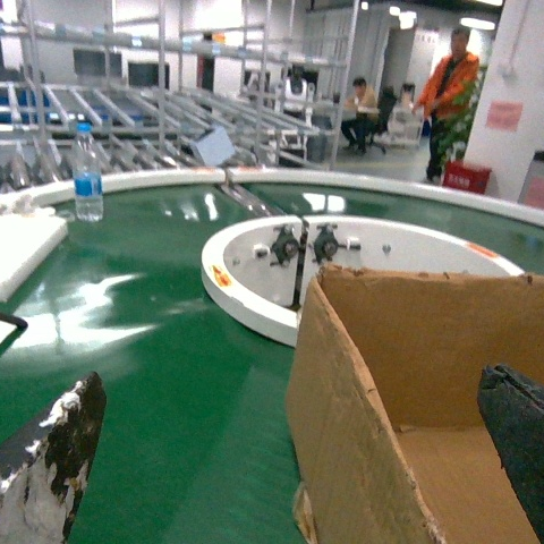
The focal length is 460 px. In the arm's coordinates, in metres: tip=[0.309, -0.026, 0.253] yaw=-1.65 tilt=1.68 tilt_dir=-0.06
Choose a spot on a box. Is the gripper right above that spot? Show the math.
Box: at (399, 458)
Where the gripper would land: below the image
Gap right in the image ≈ 0.069 m
Gap up in the image ≈ 0.085 m
Image right, in the arm's axes = (cos(yaw), sin(yaw)) = (cos(-1.65), sin(-1.65)) = (-0.079, -0.997)
Image up, in the arm's axes = (-sin(yaw), cos(yaw)) = (0.997, -0.079)
Move = gap right · image right + gap up · image up = 0.069 · (-0.079, -0.997) + 0.085 · (0.997, -0.079) = (0.079, -0.076) m
Target = tip + move = (0.309, -0.026) + (0.079, -0.076) = (0.388, -0.102) m
Length of the move = √(0.079² + (-0.076)²) = 0.110 m
Lined up (within 0.02 m)? 0.110 ≥ 0.02, so no
